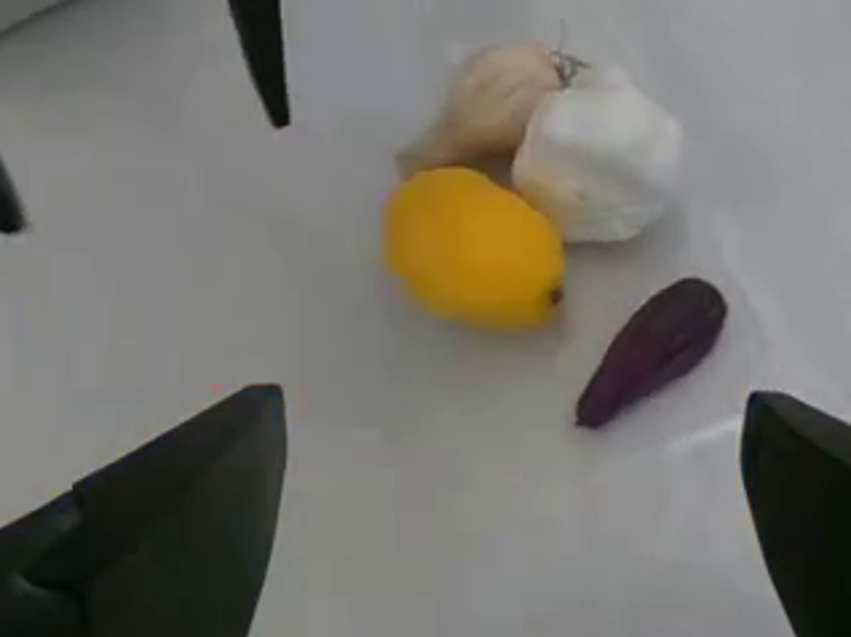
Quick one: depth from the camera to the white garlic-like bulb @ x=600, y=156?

27.2 cm

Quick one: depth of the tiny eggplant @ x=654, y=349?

27.1 cm

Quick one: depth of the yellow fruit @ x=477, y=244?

27.0 cm

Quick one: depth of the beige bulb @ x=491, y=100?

30.1 cm

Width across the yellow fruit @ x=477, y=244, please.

6.1 cm

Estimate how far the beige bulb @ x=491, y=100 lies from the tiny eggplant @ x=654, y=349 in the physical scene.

10.1 cm

